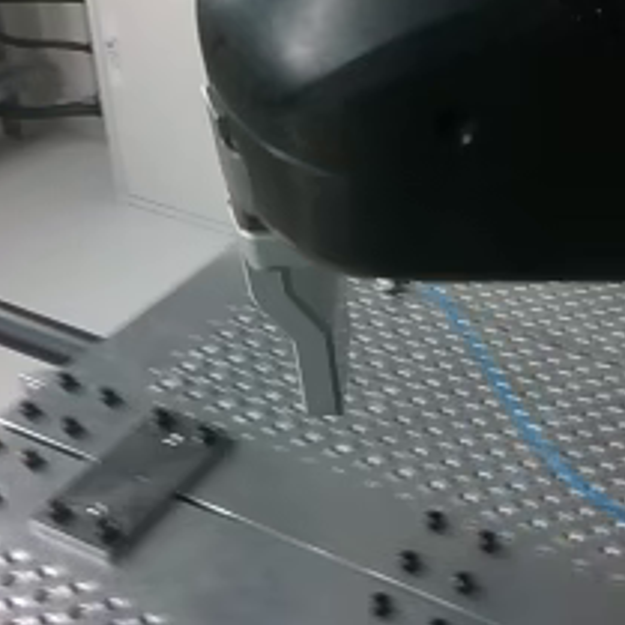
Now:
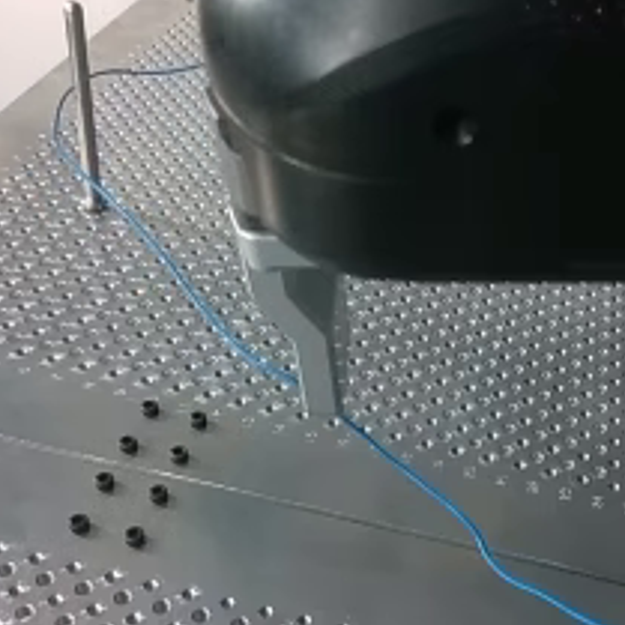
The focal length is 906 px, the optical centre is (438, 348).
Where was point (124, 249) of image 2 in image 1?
[419, 335]
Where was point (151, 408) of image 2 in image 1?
[437, 519]
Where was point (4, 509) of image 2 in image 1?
[271, 623]
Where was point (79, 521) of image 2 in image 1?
out of view
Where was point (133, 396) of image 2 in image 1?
[417, 502]
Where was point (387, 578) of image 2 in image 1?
out of view
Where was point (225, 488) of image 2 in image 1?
out of view
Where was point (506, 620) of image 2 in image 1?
out of view
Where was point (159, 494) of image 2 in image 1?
out of view
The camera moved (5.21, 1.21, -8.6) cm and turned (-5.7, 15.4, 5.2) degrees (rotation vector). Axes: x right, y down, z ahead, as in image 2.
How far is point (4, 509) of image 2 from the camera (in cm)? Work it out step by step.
In image 1: (271, 623)
Lens distortion: small
Without the rotation = (271, 623) rotated by (5.7, -15.4, -5.2) degrees = (32, 572)
Disparity in y = 572 - 509 = 63 px
Pixels from centre = 572 - 348 = 224 px
Depth = (focal length × move down - pixels from centre × move ahead) / disparity = (906 × 1.21 - 224 × (-8.6)) / 63 = (1096.26 - (-1926.4)) / 63 = 3022.66 / 63 = 48.0 cm
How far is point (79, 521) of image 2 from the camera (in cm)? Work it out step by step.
In image 1: out of view, so can't triangulate
Depth by eye ≈ 48.2 cm
